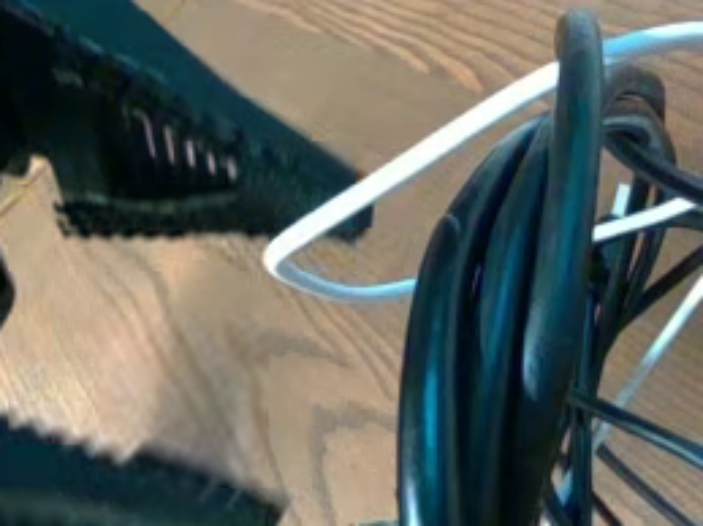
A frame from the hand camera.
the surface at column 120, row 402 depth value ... 627 millimetres
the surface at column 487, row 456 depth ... 78 millimetres
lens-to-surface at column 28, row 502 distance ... 125 millimetres
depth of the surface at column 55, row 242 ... 839 millimetres
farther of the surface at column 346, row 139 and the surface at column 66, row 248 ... the surface at column 66, row 248
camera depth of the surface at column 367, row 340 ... 498 millimetres
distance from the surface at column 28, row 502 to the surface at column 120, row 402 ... 518 millimetres
